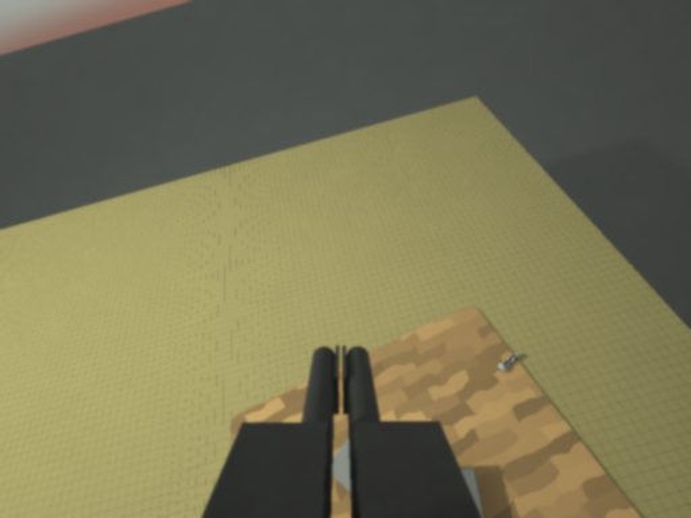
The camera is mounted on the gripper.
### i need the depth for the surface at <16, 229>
68.5 cm.

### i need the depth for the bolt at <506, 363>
37.2 cm.

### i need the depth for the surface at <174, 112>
223.6 cm.

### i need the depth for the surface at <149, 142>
206.7 cm.

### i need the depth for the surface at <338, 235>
53.4 cm.

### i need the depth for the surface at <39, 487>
38.8 cm.

